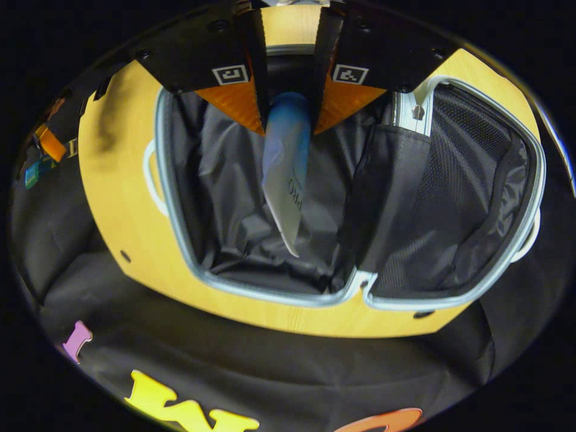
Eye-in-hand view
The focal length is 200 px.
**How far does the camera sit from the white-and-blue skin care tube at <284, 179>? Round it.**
Approximately 9 centimeters.

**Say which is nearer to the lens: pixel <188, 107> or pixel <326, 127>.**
Pixel <326, 127>.

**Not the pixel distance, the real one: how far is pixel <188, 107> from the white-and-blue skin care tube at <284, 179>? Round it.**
Approximately 16 centimeters.

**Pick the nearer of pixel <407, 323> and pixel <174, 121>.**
Pixel <174, 121>.

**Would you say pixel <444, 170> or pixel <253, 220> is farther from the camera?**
Pixel <253, 220>.

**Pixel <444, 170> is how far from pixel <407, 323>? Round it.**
Approximately 42 centimeters.

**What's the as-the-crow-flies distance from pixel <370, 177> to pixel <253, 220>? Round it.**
Approximately 16 centimeters.

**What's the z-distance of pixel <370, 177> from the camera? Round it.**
Approximately 15 centimeters.

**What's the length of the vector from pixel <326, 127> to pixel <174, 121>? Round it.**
Approximately 15 centimeters.

